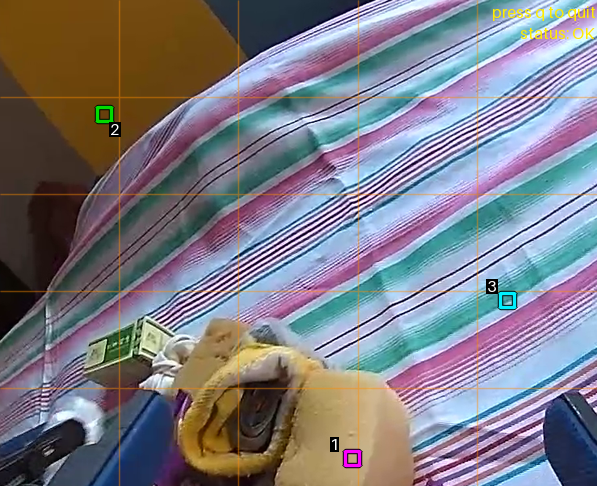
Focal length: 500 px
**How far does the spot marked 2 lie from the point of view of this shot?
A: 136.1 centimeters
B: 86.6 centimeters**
B: 86.6 centimeters

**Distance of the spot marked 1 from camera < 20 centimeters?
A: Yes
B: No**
A: Yes

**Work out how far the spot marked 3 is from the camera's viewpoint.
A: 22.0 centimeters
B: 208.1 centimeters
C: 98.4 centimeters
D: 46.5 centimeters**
A: 22.0 centimeters

